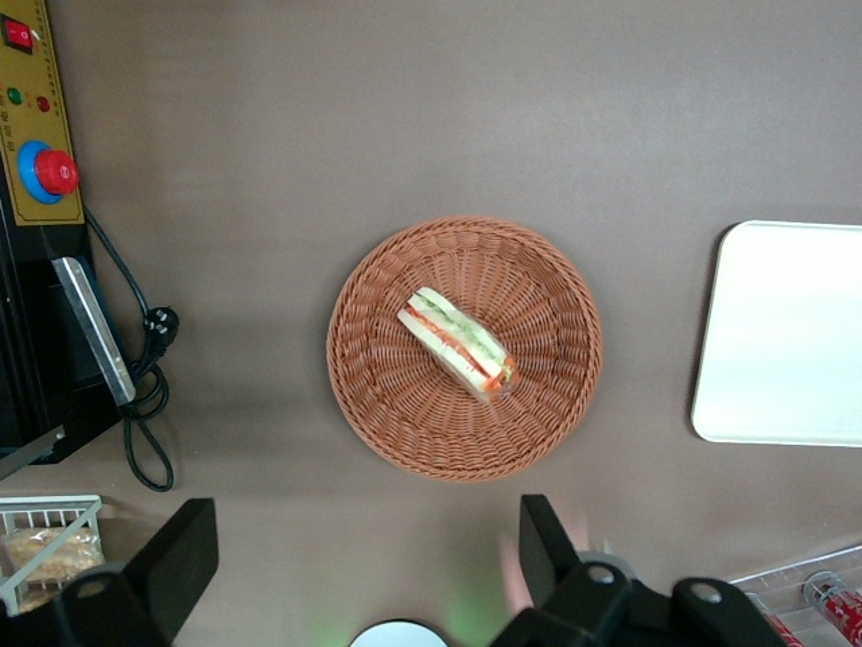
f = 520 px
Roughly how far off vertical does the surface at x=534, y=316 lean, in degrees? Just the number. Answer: 87
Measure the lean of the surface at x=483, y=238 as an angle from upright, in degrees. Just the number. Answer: 31
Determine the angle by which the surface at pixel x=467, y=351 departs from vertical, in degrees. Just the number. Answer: 38
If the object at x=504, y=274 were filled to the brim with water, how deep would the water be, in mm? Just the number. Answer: 43
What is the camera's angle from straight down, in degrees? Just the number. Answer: 12
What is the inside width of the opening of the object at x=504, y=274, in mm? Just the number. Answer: 276
